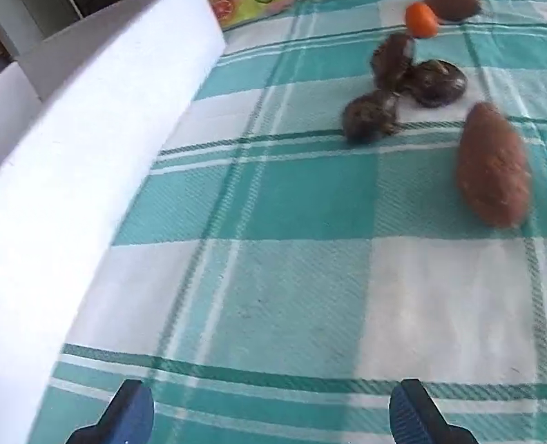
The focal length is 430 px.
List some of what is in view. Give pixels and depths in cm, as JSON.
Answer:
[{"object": "box wall", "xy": [43, 187], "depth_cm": 22.1}, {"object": "checked tablecloth", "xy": [401, 299], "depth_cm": 18.2}, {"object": "brown fruit", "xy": [451, 1], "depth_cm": 34.3}, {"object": "sweet potato", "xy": [491, 163], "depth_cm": 18.0}, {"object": "small orange", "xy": [421, 18], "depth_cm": 33.4}]

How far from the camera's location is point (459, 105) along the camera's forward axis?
26.6cm

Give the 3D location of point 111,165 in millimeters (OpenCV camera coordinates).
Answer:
(-112, -42, 280)

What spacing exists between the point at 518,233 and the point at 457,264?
0.038 metres

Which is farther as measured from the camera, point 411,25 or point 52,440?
point 411,25

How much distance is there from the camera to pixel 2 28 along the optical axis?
3.266m

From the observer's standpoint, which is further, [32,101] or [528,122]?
[32,101]

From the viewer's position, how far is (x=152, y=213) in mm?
286

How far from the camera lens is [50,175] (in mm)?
226

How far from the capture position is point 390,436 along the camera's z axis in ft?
0.465

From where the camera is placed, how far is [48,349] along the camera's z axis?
215 mm

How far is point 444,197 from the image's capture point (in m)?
0.215

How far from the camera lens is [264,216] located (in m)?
0.247

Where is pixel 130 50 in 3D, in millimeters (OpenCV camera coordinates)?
(-109, -135, 297)

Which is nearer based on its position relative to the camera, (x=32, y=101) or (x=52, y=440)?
(x=52, y=440)

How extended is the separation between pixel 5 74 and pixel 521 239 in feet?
1.940

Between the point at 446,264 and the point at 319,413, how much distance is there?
9.0 centimetres

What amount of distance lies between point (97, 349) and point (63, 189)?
99 millimetres
